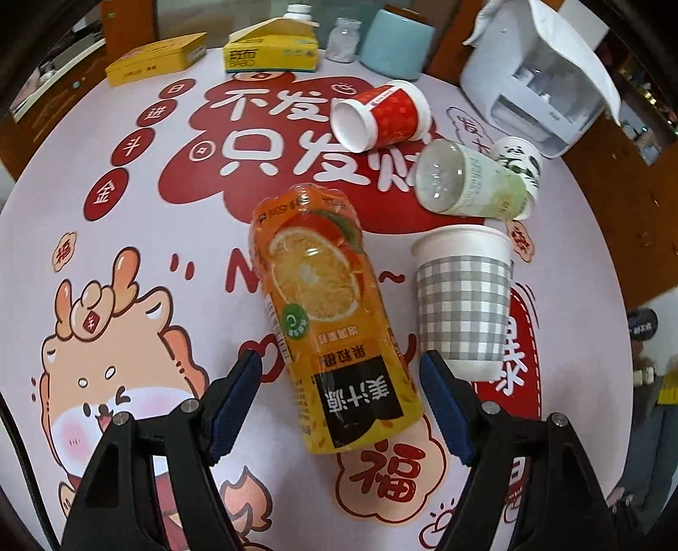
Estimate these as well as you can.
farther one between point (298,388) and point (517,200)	Point (517,200)
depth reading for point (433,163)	19 cm
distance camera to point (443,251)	14 cm
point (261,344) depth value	15 cm
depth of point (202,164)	19 cm
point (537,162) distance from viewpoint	21 cm
